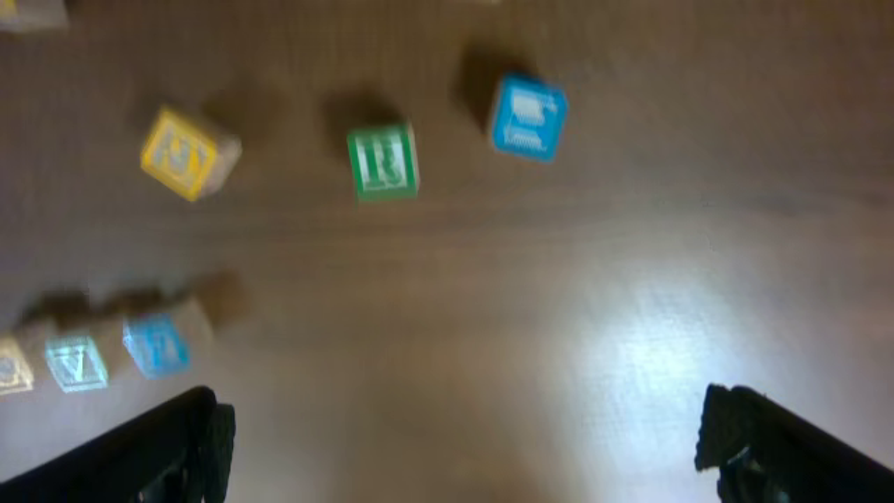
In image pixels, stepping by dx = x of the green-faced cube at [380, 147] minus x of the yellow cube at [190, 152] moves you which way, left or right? Right.
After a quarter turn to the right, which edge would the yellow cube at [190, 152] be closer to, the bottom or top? Top.
